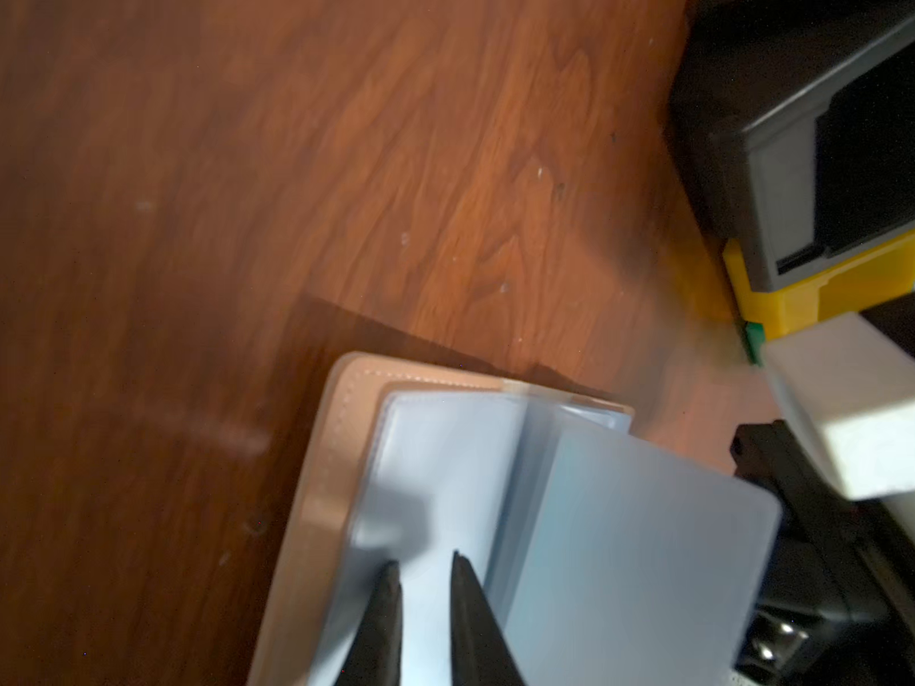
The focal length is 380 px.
For alignment with the black plastic bin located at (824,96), what lateral step should the arm take?
A: left by 12.0 cm B: right by 12.0 cm
=> B
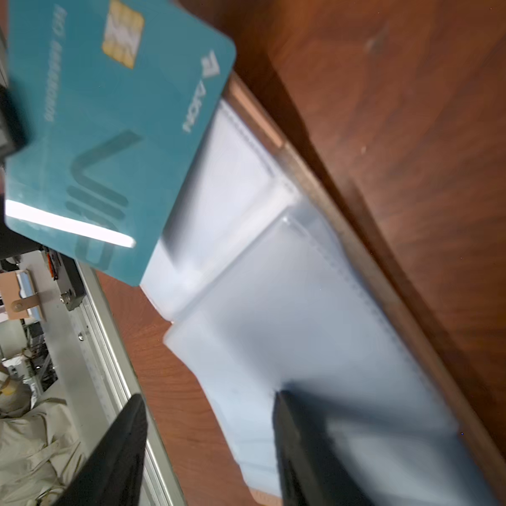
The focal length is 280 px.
For alignment with the teal card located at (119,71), what lateral step should the arm take?
A: left by 2.6 cm B: right by 2.6 cm
=> A
